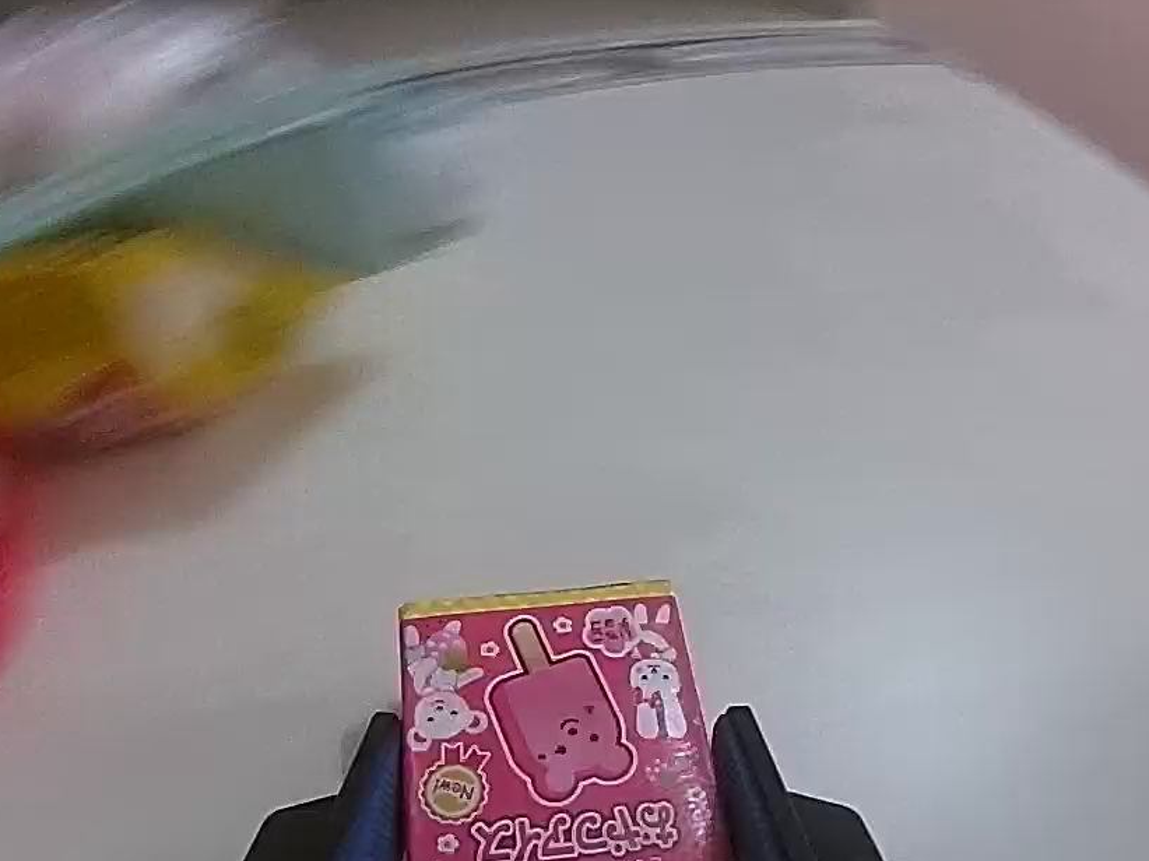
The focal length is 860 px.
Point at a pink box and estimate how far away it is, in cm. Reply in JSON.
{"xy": [561, 808], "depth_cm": 10.6}
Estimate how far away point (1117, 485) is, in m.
0.180
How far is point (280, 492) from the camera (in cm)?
17.5
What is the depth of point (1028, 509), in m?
0.174
